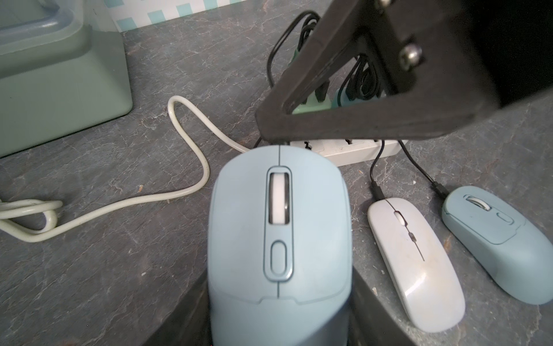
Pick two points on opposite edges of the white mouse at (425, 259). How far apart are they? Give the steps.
Physical span ≈ 5.6 cm
Opposite edges: (390, 274), (445, 251)
Apparent span = sqrt((445 - 390)^2 + (274 - 251)^2) = 60 px
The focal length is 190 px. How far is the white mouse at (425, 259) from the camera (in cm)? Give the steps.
Distance from the camera = focal length * physical span / apparent span = 190 * 5.6 / 60 = 17.7 cm
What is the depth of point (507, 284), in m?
0.18
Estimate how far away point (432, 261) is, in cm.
17.3
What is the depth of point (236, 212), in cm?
7.4
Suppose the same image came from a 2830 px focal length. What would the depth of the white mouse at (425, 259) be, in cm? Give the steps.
Distance from the camera = focal length * physical span / apparent span = 2830 * 5.6 / 60 = 264.1 cm
